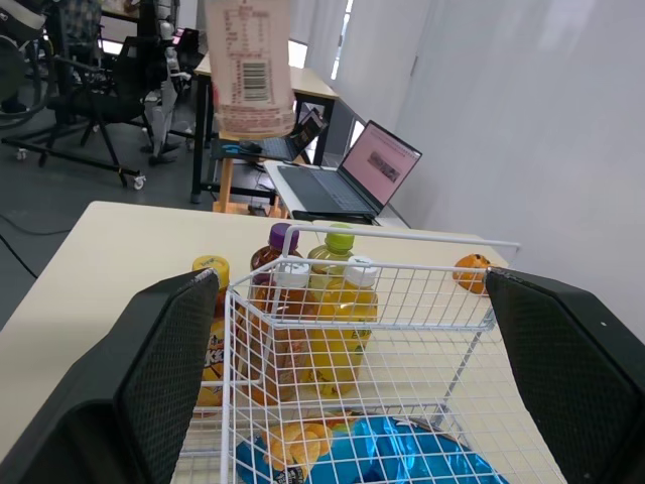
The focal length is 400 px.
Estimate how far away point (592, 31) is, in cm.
77.7
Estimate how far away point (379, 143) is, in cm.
126.8
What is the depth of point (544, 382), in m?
0.078
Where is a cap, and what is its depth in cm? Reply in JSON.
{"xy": [361, 276], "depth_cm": 34.6}
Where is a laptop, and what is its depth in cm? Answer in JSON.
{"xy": [357, 189], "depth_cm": 127.8}
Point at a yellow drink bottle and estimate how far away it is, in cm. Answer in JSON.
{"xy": [350, 299], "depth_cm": 36.0}
